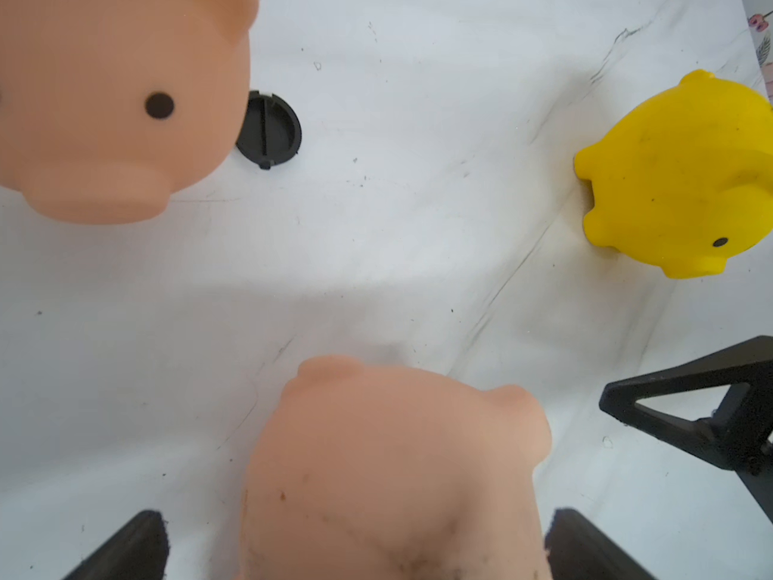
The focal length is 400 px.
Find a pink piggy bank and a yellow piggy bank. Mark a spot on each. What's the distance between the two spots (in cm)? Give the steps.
Pink piggy bank: at (68, 71), depth ≈ 9.2 cm
Yellow piggy bank: at (696, 183), depth ≈ 23.1 cm
Offset in the image plane ≈ 26.3 cm
Depth offset = 23.1 − 9.2 = 13.9 cm
Total distance = √(offset in the image plane² + depth offset²) = √(26.3² + 13.9²) = 29.7 cm
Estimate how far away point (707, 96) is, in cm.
23.9
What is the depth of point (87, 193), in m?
0.11
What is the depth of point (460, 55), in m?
0.27
